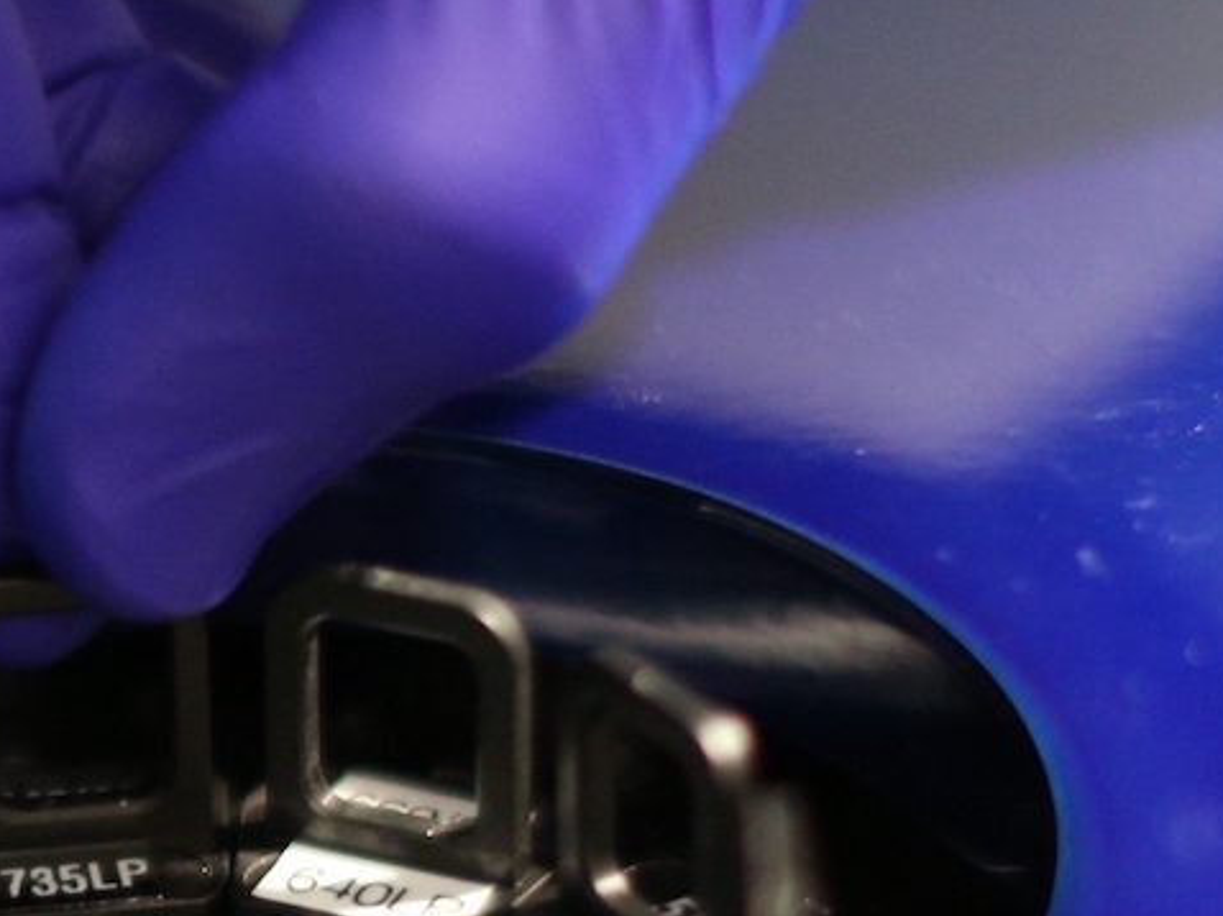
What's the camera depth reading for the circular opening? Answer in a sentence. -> The z-distance from the camera to the circular opening is 0.365 m.
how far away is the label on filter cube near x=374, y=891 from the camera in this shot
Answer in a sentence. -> The depth of the label on filter cube near x=374, y=891 is 0.365 m.
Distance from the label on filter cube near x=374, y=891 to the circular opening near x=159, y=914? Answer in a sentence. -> Measured in 3D, the distance from the circular opening near x=159, y=914 to the label on filter cube near x=374, y=891 is 0.017 m.
